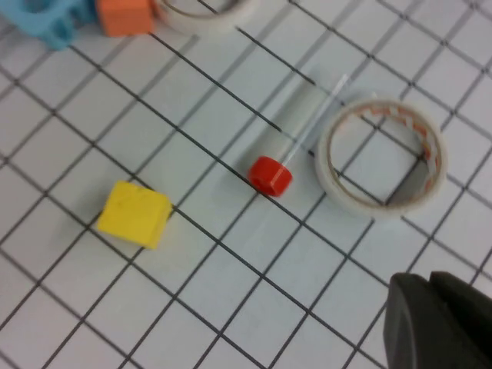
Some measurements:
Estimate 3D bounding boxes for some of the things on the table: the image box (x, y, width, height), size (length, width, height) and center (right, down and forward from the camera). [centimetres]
- white tube with red cap: [248, 75, 101, 122], [11.7, 3.5, 2.6], [3.7, -4.5, 35.1] cm
- white tape roll: [315, 99, 132, 119], [9.4, 8.9, 2.1], [9.7, -1.8, 34.7] cm

